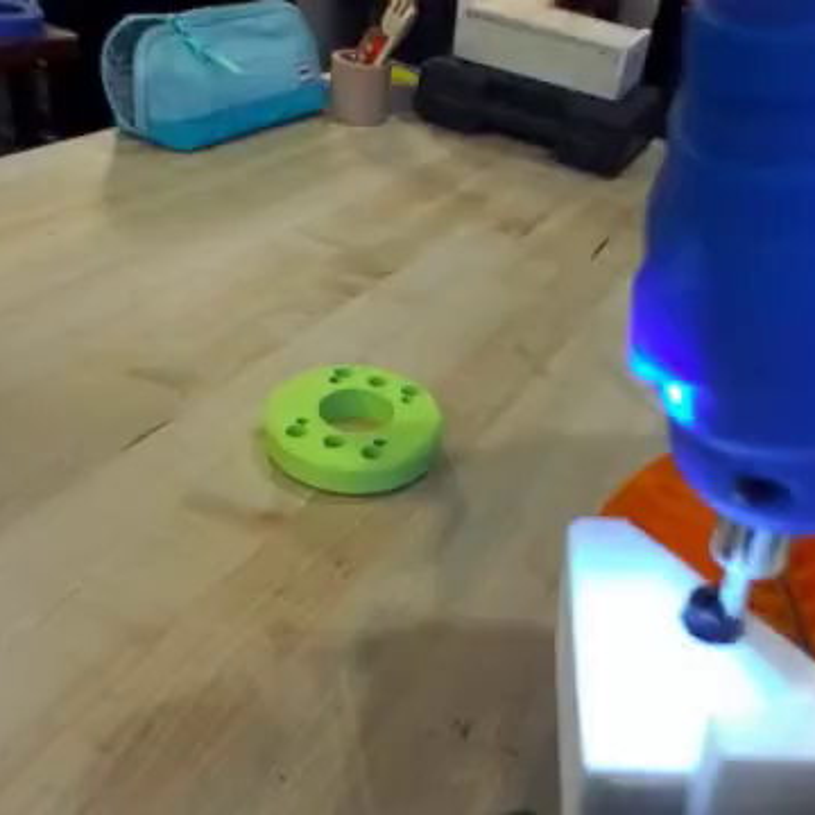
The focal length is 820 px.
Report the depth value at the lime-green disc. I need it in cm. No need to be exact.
44 centimeters
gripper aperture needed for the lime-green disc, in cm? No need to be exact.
8 centimeters
